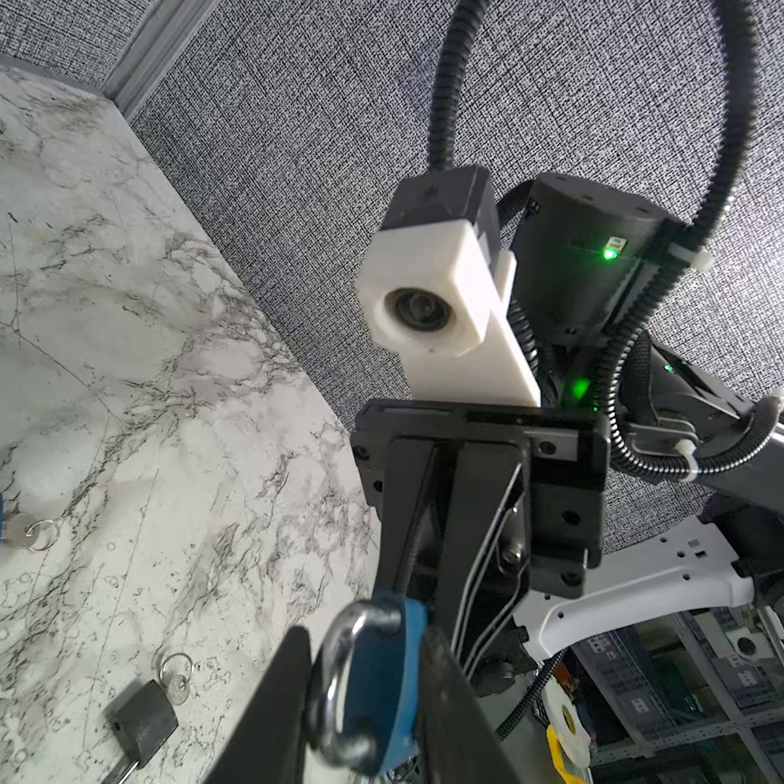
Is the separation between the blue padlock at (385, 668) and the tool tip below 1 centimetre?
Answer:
No
